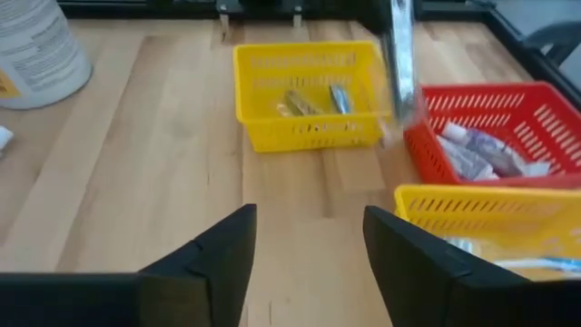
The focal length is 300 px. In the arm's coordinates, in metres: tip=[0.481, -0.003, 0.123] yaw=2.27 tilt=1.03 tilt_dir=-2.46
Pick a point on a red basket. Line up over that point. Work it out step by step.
Red basket: pixel (521, 113)
Spot straight below the gripper: (294, 303)
Offset right in the picture ≈ 0.242 m
Offset up in the picture ≈ 0.184 m
Picture right, in the arm's axes = (cos(yaw), sin(yaw)) = (cos(2.27), sin(2.27)) = (-0.644, 0.765)
Picture up, in the arm's axes = (-sin(yaw), cos(yaw)) = (-0.765, -0.644)
Move = offset right * picture right + offset up * picture up = 0.242 * (-0.644, 0.765) + 0.184 * (-0.765, -0.644) = (-0.297, 0.067) m
Goal = tip + move = (0.481, -0.003) + (-0.297, 0.067) = (0.184, 0.064) m
Length of the move = sqrt((-0.297)^2 + 0.067^2) = 0.304 m
Lined up before the move (within 0.02 m)? 0.304 >= 0.02, so no
